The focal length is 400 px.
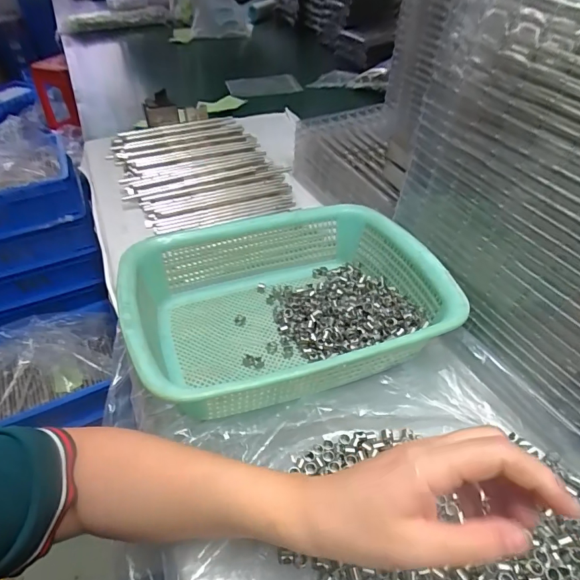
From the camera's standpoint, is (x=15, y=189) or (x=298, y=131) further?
(x=15, y=189)

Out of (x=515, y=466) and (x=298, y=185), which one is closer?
(x=515, y=466)

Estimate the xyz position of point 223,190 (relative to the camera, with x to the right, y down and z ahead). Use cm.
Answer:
(-10.5, -14.9, 64.6)

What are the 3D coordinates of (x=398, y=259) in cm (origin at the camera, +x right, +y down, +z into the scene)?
(11.8, -3.0, 45.1)

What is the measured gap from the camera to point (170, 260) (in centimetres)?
44.7

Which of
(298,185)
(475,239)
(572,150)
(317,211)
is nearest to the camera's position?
(572,150)

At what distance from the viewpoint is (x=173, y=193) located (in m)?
0.637

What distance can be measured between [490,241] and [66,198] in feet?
3.307

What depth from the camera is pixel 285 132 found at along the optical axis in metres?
0.944

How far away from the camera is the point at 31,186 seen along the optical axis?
989mm

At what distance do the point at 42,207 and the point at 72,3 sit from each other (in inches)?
74.52

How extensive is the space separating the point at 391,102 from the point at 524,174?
0.451m

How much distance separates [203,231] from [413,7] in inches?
18.11

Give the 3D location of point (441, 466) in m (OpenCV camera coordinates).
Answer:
(0.074, 0.087, 0.188)

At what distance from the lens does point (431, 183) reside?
40.6 centimetres

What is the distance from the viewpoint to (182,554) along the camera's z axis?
259mm

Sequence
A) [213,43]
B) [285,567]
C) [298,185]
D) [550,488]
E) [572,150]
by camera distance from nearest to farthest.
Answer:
[550,488]
[285,567]
[572,150]
[298,185]
[213,43]

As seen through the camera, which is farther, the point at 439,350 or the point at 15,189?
the point at 15,189

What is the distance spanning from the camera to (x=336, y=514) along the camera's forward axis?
0.194 m

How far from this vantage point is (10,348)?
3.150ft

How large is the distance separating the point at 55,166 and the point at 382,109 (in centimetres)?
78.6

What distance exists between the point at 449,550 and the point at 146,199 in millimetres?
594

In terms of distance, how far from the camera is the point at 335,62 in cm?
123.2
